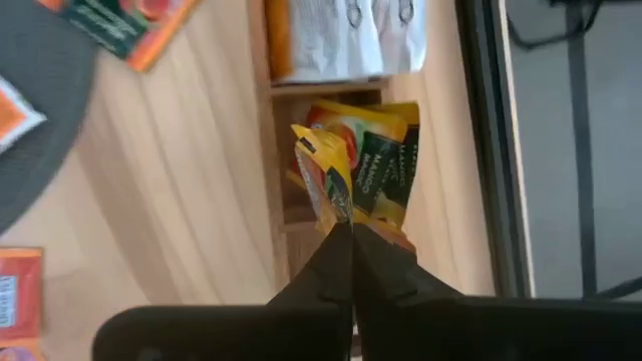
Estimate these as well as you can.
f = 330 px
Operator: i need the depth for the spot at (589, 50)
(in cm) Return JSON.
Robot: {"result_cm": 123.4}
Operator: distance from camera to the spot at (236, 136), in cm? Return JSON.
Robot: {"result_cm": 22.2}
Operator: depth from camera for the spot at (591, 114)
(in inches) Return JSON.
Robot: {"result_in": 50.8}
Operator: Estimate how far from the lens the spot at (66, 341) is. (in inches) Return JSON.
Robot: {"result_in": 8.8}
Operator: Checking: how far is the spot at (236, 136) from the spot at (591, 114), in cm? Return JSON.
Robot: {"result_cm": 159.1}
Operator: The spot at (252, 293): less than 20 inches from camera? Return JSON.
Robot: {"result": true}
